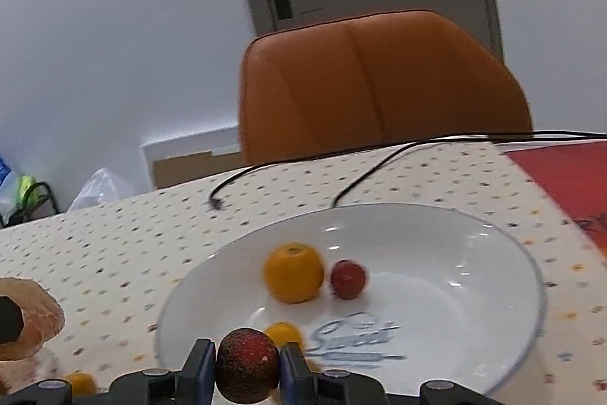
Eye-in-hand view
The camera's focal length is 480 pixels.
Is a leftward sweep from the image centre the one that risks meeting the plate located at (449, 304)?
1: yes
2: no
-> 2
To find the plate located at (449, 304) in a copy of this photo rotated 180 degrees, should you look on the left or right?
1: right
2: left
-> 2
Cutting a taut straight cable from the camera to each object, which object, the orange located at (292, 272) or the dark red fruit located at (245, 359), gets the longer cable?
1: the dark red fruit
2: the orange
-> 2
